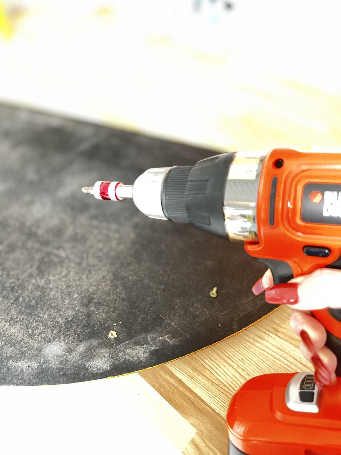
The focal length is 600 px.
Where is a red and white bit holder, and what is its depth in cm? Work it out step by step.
Position in the image: (106, 190)
Opposite edges: (92, 188), (122, 198)
Apparent size = √((122 - 92)² + (198 - 188)²) = 32 px
Real size ≈ 2.0 cm
Depth = focal length × real size / apparent size = 600 × 2.0 / 32 = 37.5 cm
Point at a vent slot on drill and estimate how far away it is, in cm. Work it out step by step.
Position in the image: (272, 201)
Opposite edges: (270, 225), (274, 177)
Apparent size = √((274 - 270)² + (225 - 177)²) = 48 px
Real size ≈ 2.7 cm
Depth = focal length × real size / apparent size = 600 × 2.7 / 48 = 33.8 cm
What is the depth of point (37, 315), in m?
0.465
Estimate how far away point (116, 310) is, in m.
0.459
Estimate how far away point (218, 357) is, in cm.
42.4
